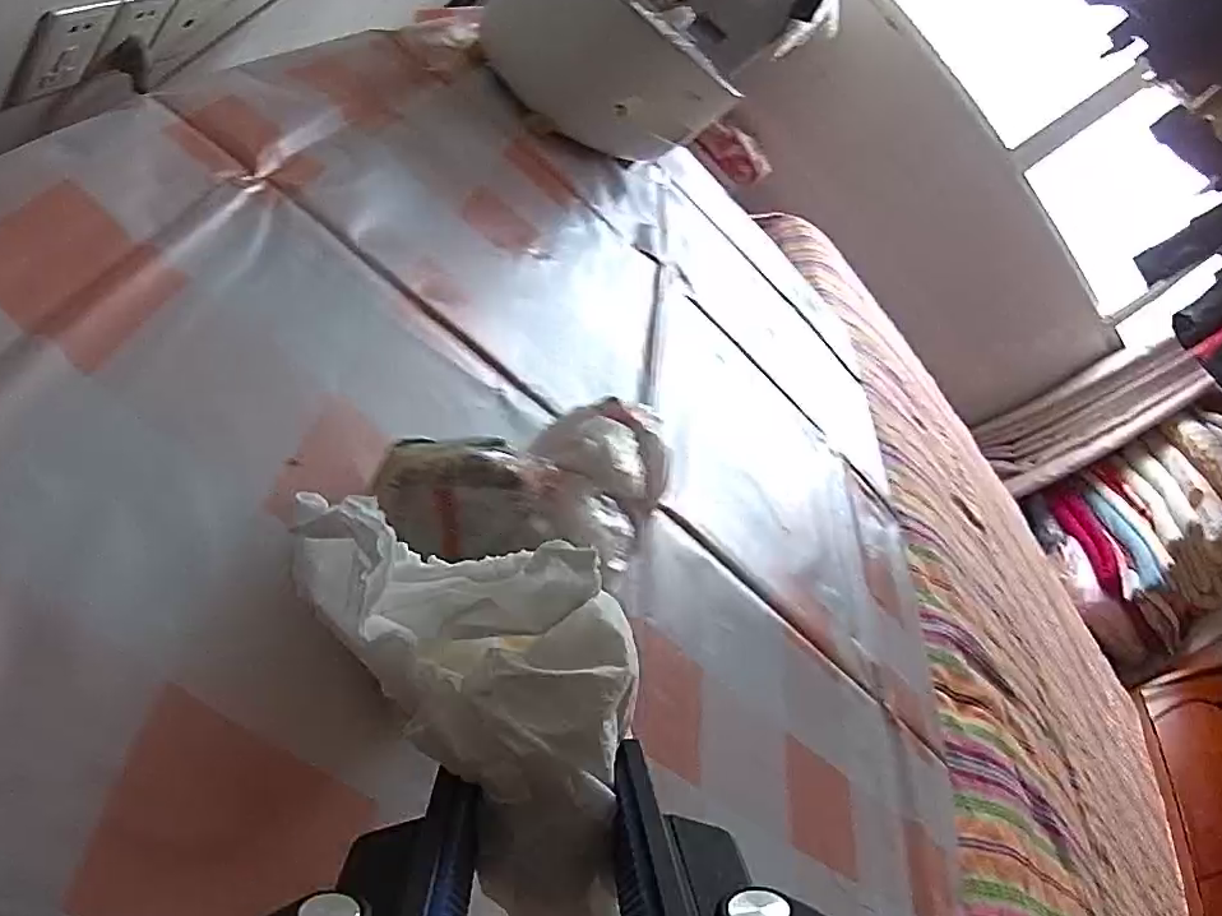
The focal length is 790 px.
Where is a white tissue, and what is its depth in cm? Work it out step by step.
Pixel: (510, 669)
Edges: (421, 748), (626, 622)
Span in pixels = √((626 - 421)² + (748 - 622)²) = 241 px
Real span ≈ 3.6 cm
Depth = focal length · real span / span in pixels = 790 · 3.6 / 241 = 11.8 cm
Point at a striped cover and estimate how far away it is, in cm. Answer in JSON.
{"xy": [1069, 870], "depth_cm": 53.7}
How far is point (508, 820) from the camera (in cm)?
11.1
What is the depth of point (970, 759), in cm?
49.6
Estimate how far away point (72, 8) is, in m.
0.378
